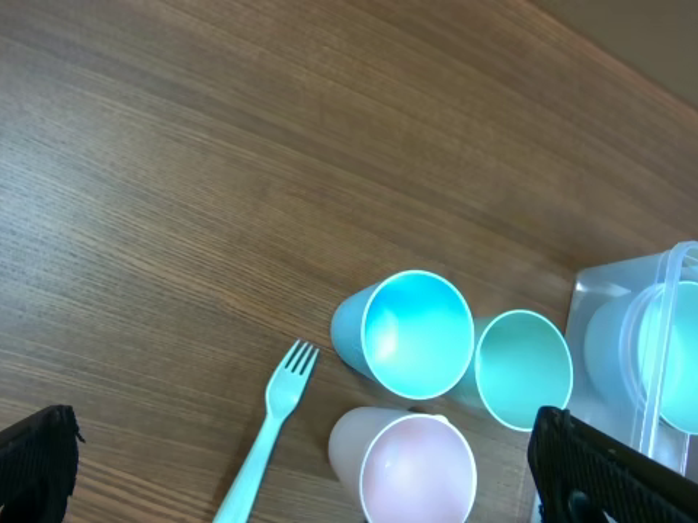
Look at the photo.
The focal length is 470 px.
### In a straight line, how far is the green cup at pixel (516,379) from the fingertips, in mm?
287

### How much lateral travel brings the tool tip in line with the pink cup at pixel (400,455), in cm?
right 5.9

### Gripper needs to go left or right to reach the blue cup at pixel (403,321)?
right

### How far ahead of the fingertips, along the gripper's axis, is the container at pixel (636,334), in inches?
8.2

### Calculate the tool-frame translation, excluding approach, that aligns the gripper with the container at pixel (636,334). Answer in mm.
right 237 / down 123

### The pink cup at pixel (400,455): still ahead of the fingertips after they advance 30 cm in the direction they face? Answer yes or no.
no

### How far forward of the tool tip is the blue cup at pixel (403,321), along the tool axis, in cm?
22.6

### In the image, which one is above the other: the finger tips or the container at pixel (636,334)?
the container at pixel (636,334)

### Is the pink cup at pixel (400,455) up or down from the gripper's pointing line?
down

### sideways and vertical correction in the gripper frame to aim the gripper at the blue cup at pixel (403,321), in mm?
right 72 / down 122

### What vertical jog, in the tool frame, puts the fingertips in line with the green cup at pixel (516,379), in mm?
down 150

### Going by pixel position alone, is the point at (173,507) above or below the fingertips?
below

